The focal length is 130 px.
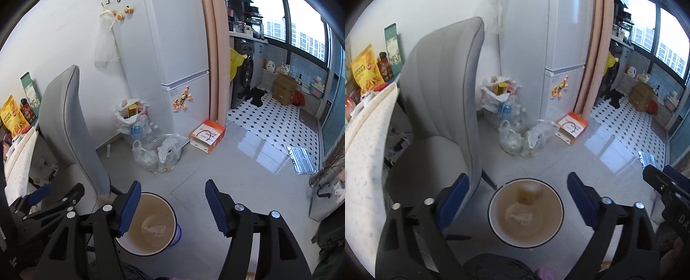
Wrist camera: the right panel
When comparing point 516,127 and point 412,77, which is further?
point 516,127

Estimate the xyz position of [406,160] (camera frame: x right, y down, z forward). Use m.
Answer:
(-0.507, 0.103, 0.443)

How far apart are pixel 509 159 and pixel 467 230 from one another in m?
0.592

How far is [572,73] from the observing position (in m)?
0.800

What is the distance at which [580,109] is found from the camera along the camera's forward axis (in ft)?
3.751

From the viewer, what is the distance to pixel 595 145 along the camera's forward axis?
1.052m

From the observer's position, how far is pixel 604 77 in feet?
3.449

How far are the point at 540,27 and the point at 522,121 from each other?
68.5cm

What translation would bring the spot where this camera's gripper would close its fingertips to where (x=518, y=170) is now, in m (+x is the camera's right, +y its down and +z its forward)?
(0.009, 0.197, 0.779)

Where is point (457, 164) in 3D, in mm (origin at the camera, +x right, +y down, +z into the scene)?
(-220, 99, 451)

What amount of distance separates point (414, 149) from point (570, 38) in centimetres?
102.1

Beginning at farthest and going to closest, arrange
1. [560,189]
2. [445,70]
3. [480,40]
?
[560,189] > [445,70] > [480,40]

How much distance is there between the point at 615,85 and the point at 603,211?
7.878 feet

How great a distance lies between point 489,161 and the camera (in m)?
0.954

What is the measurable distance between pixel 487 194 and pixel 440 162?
44.6 centimetres

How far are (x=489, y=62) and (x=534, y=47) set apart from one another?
0.460 metres

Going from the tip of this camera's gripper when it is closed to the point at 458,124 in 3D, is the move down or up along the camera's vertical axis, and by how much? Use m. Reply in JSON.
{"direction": "up", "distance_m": 0.067}

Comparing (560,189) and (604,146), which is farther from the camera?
(604,146)

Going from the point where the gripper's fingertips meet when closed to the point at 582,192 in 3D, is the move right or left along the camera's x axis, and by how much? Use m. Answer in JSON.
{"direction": "right", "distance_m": 0.047}

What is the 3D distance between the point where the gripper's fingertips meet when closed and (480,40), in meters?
0.289

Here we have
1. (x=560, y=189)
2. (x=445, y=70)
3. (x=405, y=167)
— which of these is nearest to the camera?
(x=445, y=70)

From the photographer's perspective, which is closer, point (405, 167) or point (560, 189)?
point (405, 167)

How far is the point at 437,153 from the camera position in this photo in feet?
1.576

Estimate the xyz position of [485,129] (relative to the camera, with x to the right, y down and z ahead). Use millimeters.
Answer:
(-287, -74, 1160)

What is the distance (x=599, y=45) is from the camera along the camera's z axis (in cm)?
64.2

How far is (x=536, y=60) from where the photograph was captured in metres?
0.694

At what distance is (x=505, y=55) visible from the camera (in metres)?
0.872
